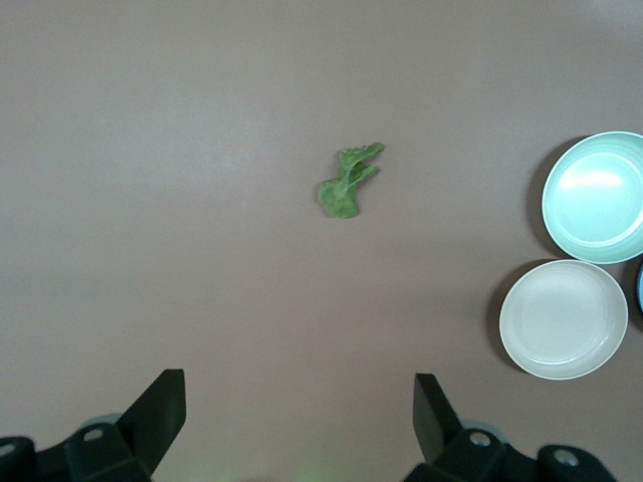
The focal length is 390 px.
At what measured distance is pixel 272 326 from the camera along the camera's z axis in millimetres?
656

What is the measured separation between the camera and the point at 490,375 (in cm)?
65.4

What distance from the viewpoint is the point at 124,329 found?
667 mm

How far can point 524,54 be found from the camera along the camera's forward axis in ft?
1.904

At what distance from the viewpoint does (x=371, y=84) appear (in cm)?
59.5

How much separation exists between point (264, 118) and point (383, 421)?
54.4cm

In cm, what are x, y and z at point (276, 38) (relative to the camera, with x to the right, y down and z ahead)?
(-7.3, -31.5, 58.9)

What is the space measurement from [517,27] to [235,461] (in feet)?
2.794

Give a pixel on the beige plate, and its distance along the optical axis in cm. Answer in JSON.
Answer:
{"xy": [563, 320], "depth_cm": 63.0}

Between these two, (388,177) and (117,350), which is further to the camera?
(117,350)

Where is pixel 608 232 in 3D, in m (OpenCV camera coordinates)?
(0.445, -0.020, 0.605)

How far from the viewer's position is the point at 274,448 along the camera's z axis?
68.9cm

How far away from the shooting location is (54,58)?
0.605 meters

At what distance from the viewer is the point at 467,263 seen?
629 mm

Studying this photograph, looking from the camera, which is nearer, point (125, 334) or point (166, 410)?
point (166, 410)

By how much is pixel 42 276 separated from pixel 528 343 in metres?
0.823

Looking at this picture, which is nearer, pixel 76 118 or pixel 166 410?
pixel 166 410

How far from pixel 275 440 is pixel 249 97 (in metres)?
0.582
